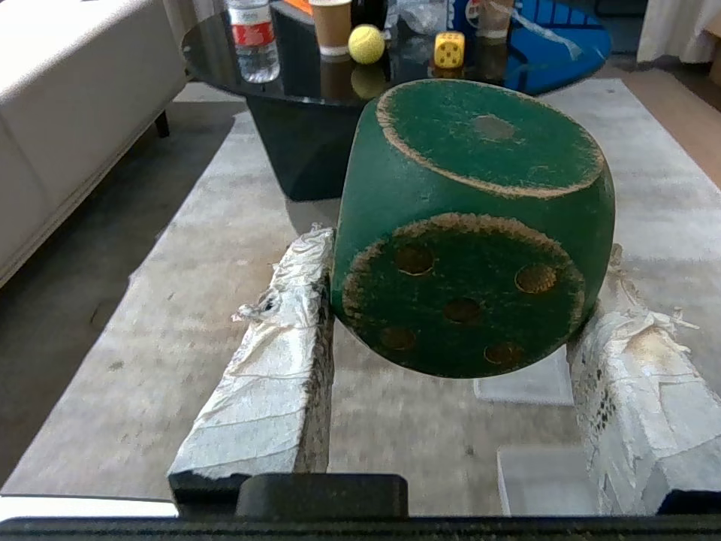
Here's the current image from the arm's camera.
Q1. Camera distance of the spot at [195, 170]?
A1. Around 153.6 centimeters

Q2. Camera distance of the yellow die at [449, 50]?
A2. Around 85.3 centimeters

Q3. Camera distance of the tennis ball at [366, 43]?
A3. Around 86.9 centimeters

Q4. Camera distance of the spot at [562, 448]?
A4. Around 74.9 centimeters

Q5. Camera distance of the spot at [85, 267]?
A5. Around 120.1 centimeters

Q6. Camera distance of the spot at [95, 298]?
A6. Around 111.5 centimeters

